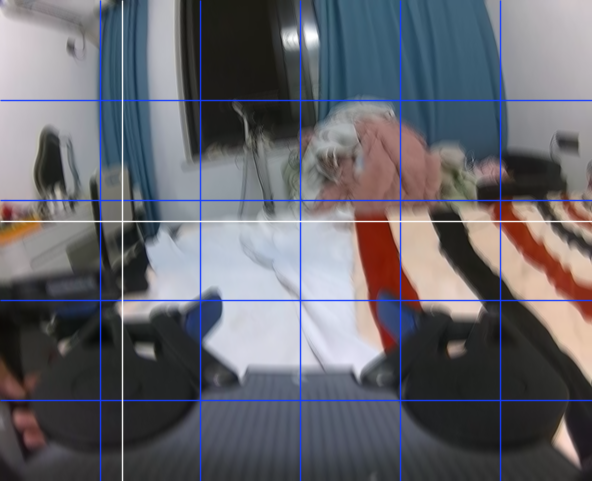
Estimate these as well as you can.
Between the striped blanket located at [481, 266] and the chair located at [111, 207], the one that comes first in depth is the striped blanket.
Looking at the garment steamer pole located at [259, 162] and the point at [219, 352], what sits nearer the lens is the point at [219, 352].
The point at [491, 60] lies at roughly 4.6 ft from the camera.
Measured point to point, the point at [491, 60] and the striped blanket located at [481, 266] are 6.4 ft apart.
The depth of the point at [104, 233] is 3.8 ft.
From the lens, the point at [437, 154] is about 4.1 ft away.
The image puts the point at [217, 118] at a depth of 6.1 ft.
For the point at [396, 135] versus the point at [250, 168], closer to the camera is the point at [396, 135].
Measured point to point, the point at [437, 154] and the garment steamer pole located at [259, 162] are 3.2 ft apart.
